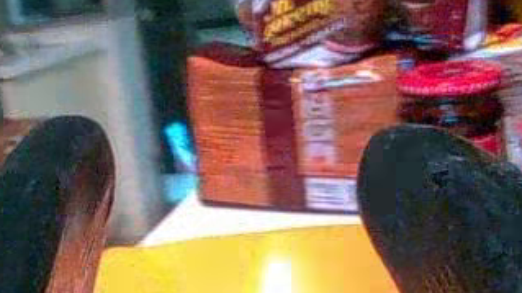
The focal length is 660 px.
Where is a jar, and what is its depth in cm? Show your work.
Position in the image: (450, 97)
Edge pixels: (400, 108), (501, 108)
Size in pixels = 501 − 400 = 101 px
Actual size ≈ 5.7 cm
Distance from the camera = focal length × actual size / size in pixels = 660 × 5.7 / 101 = 37.2 cm
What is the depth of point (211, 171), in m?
0.514
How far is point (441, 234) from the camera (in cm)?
7.6
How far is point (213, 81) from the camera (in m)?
0.492
